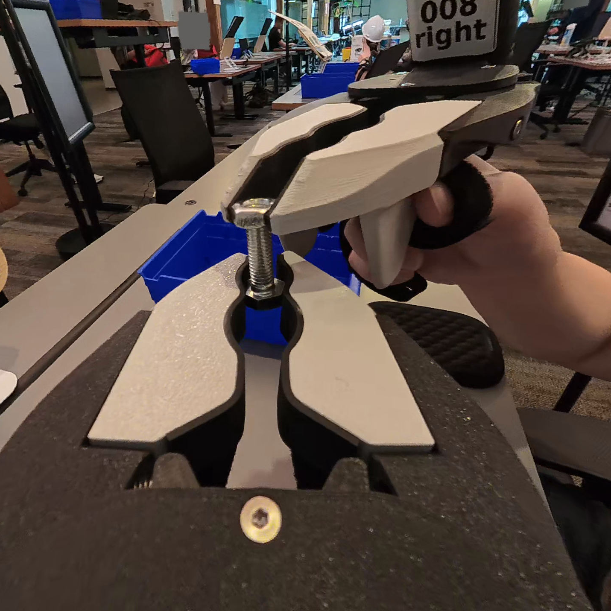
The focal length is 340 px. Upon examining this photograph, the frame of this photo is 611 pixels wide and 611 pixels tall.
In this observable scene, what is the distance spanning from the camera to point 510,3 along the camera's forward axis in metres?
0.149

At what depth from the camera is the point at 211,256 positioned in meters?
0.637

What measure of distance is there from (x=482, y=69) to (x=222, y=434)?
18.0 cm

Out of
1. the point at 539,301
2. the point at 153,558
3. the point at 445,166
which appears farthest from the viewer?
the point at 539,301

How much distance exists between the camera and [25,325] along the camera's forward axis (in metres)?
0.488

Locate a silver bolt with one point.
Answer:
[259,254]

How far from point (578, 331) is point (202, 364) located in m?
0.304

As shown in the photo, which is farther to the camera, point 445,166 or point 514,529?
point 445,166

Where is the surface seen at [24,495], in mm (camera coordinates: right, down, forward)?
(-45, 30, 52)

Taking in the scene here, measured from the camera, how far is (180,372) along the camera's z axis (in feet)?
0.247

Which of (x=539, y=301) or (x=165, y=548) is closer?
(x=165, y=548)

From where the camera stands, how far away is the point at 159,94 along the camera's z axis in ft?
4.198

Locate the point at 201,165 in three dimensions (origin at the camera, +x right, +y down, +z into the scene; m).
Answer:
(-0.510, -0.673, 1.527)

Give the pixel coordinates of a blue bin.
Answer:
(196, 250)

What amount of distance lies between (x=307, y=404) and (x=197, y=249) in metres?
0.571

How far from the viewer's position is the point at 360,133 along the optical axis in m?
0.110

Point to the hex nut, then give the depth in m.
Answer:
[265, 295], 0.110 m

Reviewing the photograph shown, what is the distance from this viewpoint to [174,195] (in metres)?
1.201

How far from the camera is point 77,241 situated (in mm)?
1910
